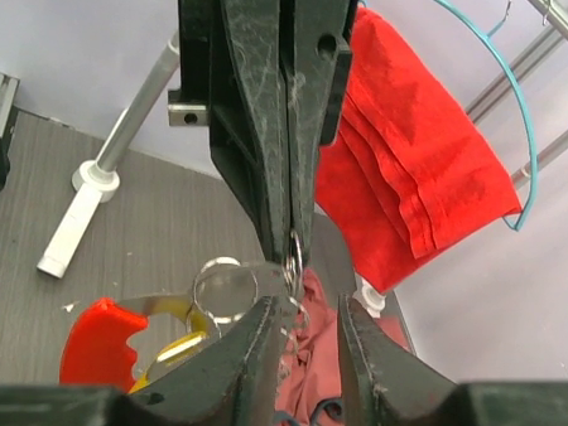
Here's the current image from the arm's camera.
How far is the surface at (494, 27) from me, looking through this camera?
(A) 150 centimeters
(B) 45 centimeters
(C) 25 centimeters
(D) 83 centimeters
D

How far does the surface at (38, 127) lie from the point of view of this shot?
(A) 75 centimeters
(B) 46 centimeters
A

Which lies at a shorter distance from the camera: the surface at (427, 275) or the surface at (303, 34)?
(A) the surface at (427, 275)
(B) the surface at (303, 34)
B

Check the photo: how much farther is the surface at (365, 294) than the surface at (306, 77)?
(A) 67 centimeters
(B) 20 centimeters
(C) 37 centimeters
(D) 121 centimeters
A

Depth reading at the surface at (376, 361)?
(A) 9 centimeters
(B) 15 centimeters
A

Could you work out the distance between the surface at (376, 361) and the surface at (303, 34)?
(A) 13 centimeters
(B) 25 centimeters
A

